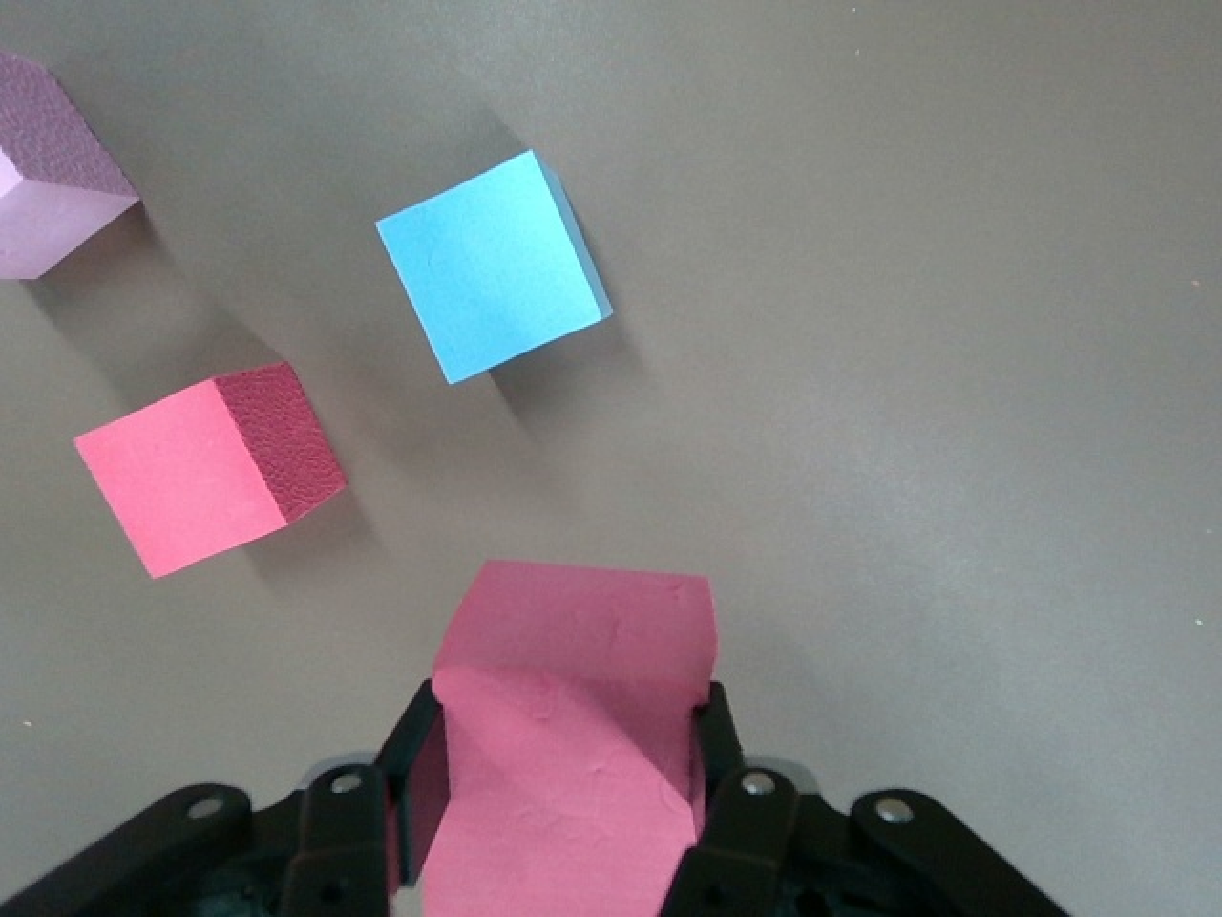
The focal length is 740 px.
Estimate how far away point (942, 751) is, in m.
0.353
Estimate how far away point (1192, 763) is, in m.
0.349
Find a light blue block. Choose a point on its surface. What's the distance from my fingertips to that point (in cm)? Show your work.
Where the fingertips would meet: at (570, 746), depth ≈ 16.4 cm
Light blue block: at (493, 266), depth ≈ 24.9 cm
Forward = object depth − fingertip depth = 24.9 − 16.4 = 8.5 cm
Right of the fingertips ≈ -3.1 cm
Down from the fingertips ≈ -13.0 cm
Distance = √(forward² + right² + down²) = √(8.5² + (-3.1)² + (-13.0)²) = 15.8 cm
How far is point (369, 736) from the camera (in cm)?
36.4
